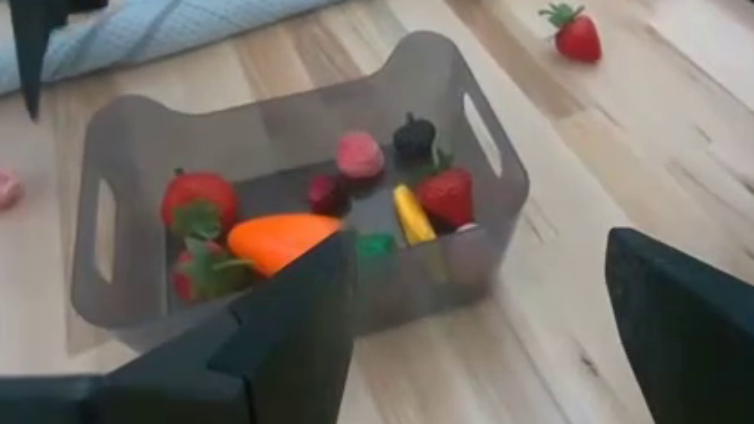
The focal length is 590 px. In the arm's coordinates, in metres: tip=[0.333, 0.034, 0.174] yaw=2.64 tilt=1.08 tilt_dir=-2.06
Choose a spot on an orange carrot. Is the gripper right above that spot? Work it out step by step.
Orange carrot: pixel (270, 238)
Where the gripper would land: below the picture
Error right in the picture ~ -0.092 m
Error up in the picture ~ 0.106 m
Picture right, in the arm's axes = (cos(yaw), sin(yaw)) = (cos(2.64), sin(2.64)) = (-0.877, 0.481)
Picture up, in the arm's axes = (-sin(yaw), cos(yaw)) = (-0.481, -0.877)
Move = error right * picture right + error up * picture up = -0.092 * (-0.877, 0.481) + 0.106 * (-0.481, -0.877) = (0.030, -0.137) m
Target = tip + move = (0.333, 0.034) + (0.030, -0.137) = (0.363, -0.103) m
Distance to move = sqrt(0.030**2 + (-0.137)**2) = 0.140 m
Lined up (within 0.02 m)? 0.140 >= 0.02, so no
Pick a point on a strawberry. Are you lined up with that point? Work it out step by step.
Strawberry: pixel (577, 37)
Where the gripper would land: below the picture
Error right in the picture ~ 0.094 m
Error up in the picture ~ 0.284 m
Picture right, in the arm's axes = (cos(yaw), sin(yaw)) = (cos(2.64), sin(2.64)) = (-0.877, 0.481)
Picture up, in the arm's axes = (-sin(yaw), cos(yaw)) = (-0.481, -0.877)
Move = error right * picture right + error up * picture up = 0.094 * (-0.877, 0.481) + 0.284 * (-0.481, -0.877) = (-0.219, -0.204) m
Target = tip + move = (0.333, 0.034) + (-0.219, -0.204) = (0.114, -0.170) m
Distance to move = sqrt((-0.219)**2 + (-0.204)**2) = 0.299 m
Lined up (within 0.02 m)? 0.299 >= 0.02, so no
